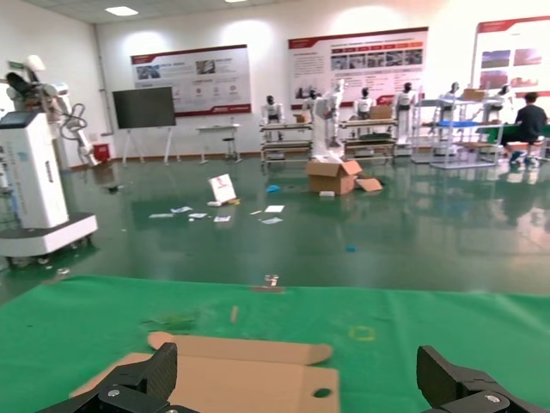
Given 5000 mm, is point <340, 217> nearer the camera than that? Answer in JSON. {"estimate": true}
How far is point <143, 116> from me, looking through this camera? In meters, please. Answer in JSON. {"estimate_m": 7.485}
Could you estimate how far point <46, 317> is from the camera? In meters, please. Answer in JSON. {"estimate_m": 0.667}
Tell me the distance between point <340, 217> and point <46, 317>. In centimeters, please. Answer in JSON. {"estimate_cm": 324.7}
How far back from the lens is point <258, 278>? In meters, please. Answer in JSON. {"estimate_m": 2.442}
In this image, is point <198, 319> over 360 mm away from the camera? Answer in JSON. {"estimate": true}
